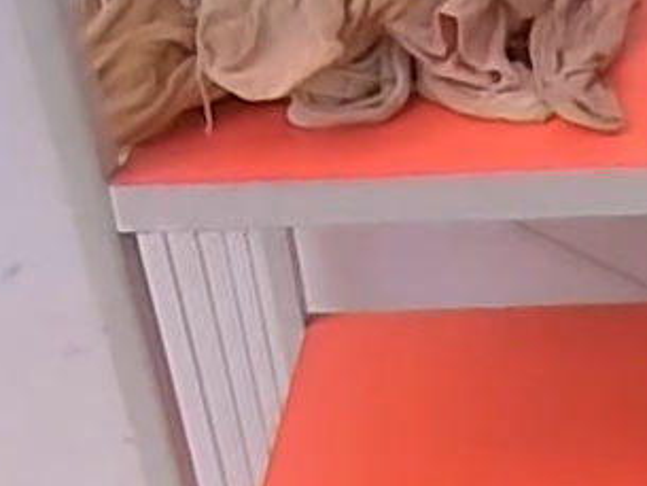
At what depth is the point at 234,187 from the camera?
431 mm

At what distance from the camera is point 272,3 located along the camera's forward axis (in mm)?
437

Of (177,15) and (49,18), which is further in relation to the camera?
(177,15)

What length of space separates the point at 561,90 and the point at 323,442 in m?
0.239

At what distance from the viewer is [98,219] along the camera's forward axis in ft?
1.373

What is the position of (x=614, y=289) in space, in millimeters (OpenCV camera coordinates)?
(162, 26, 714)

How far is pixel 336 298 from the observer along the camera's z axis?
751 millimetres

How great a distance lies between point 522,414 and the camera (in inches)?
24.20

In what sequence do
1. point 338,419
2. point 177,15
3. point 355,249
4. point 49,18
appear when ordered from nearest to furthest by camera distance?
point 49,18
point 177,15
point 338,419
point 355,249

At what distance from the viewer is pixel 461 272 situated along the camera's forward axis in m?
0.744

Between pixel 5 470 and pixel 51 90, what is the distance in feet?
1.638

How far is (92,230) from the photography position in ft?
1.379

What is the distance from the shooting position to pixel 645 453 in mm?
598

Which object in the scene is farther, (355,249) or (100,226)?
(355,249)

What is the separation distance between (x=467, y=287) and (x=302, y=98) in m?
0.326

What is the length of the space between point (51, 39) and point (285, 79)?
0.069m

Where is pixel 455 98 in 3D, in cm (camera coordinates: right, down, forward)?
(4.3, -4.7, 42.5)

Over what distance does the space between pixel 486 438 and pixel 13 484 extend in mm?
378

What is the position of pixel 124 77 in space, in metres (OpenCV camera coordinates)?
(-0.064, -0.053, 0.434)

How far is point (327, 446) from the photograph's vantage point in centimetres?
59.2

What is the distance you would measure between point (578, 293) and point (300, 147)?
1.084ft

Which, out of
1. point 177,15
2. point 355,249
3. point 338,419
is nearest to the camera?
point 177,15
